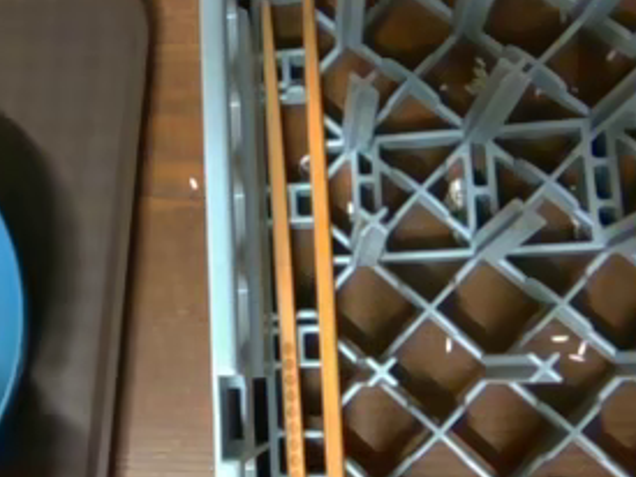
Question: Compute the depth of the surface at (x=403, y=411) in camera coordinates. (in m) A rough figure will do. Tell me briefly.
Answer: Roughly 0.36 m.

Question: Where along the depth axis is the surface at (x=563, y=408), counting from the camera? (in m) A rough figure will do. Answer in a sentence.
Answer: It's about 0.35 m away.

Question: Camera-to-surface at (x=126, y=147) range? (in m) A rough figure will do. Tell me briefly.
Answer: Approximately 0.38 m.

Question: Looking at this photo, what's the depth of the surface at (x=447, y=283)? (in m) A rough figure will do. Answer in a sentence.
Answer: The depth is 0.36 m.

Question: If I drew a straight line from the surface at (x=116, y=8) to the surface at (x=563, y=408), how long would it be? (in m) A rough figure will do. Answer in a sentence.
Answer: It's about 0.29 m.

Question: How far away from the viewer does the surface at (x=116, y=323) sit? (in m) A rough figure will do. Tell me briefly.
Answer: Estimated at 0.36 m.

